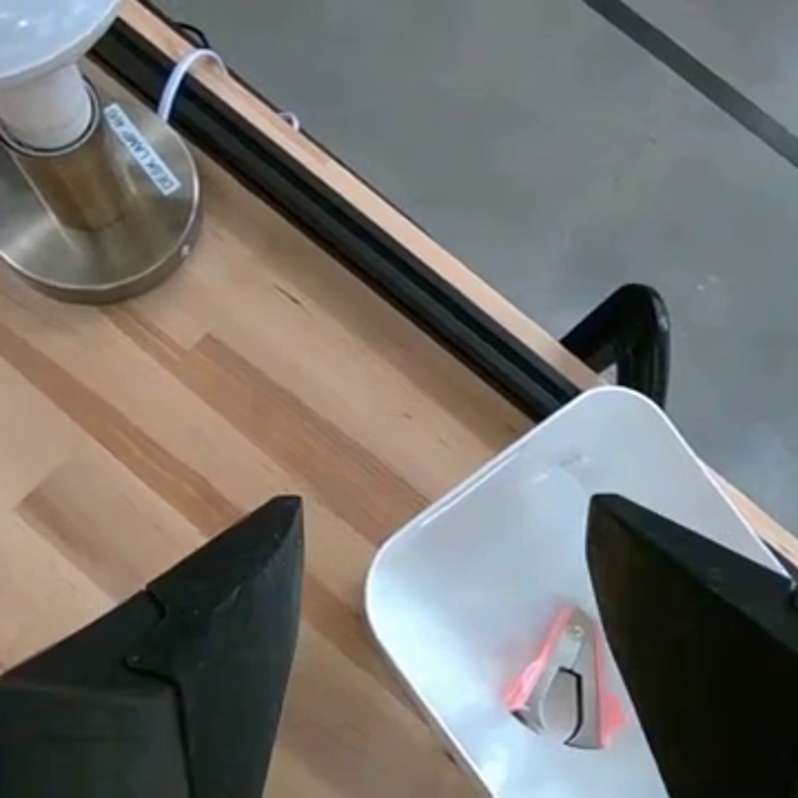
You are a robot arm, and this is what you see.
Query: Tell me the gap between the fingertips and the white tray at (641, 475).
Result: Approx. 21.5 centimeters
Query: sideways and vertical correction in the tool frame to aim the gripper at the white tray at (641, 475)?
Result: 9.6 centimeters to the right and 8.1 centimeters down
